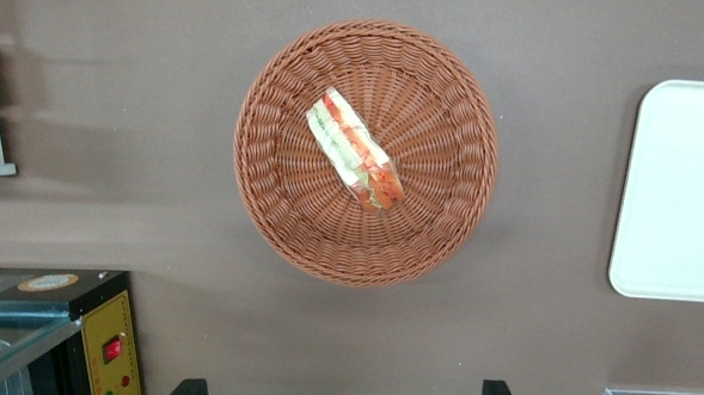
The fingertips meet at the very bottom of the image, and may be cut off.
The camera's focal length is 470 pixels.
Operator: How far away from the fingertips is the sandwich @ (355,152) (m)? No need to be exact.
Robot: 0.33 meters
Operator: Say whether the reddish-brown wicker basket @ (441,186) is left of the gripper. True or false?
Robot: false
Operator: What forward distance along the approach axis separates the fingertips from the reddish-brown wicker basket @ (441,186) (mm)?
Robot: 413 millimeters
